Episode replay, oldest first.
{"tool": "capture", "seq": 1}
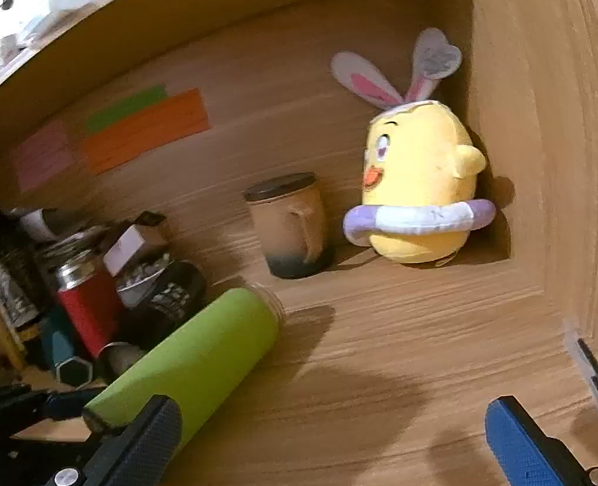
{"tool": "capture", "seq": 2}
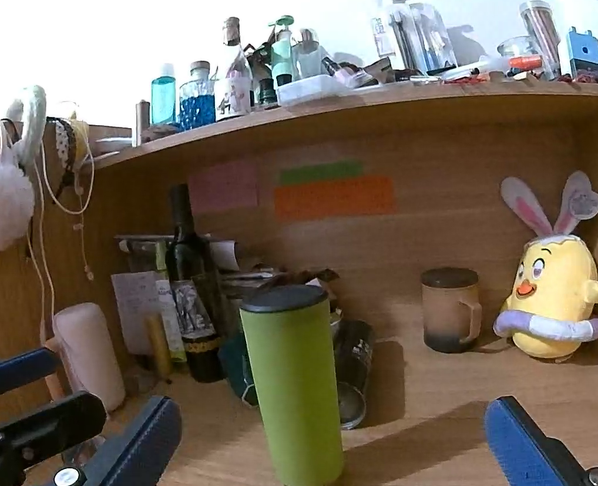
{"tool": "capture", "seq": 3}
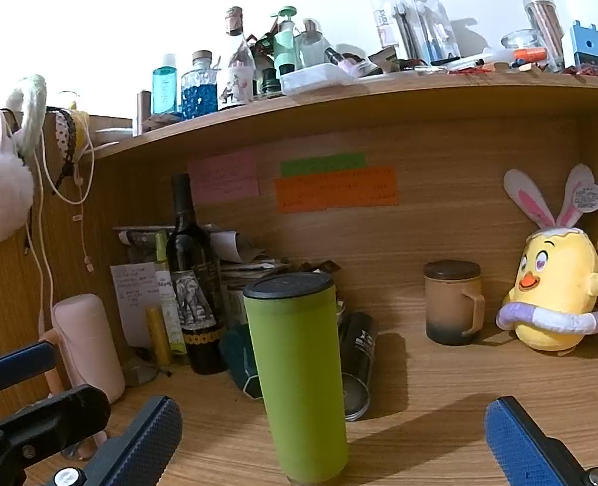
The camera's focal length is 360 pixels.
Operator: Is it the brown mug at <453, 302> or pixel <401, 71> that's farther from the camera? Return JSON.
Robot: {"answer": "brown mug at <453, 302>"}
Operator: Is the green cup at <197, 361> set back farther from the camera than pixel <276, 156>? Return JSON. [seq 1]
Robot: {"answer": false}
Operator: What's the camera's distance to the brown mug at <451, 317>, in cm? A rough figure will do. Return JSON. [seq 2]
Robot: {"answer_cm": 48}
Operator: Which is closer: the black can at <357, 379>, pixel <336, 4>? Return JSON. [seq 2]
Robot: {"answer": "black can at <357, 379>"}
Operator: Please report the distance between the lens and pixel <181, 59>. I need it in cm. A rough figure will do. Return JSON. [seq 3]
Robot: {"answer_cm": 67}
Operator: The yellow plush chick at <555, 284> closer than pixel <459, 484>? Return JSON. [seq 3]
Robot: {"answer": false}
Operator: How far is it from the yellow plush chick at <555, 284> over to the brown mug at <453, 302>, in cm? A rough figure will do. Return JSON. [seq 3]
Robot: {"answer_cm": 15}
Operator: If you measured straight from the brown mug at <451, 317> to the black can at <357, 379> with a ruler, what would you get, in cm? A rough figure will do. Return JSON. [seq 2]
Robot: {"answer_cm": 20}
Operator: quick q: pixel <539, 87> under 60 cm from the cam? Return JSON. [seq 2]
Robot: {"answer": true}
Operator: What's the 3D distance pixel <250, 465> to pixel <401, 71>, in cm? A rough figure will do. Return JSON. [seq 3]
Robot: {"answer_cm": 43}
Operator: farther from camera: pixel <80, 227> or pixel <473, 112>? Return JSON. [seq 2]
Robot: {"answer": "pixel <80, 227>"}
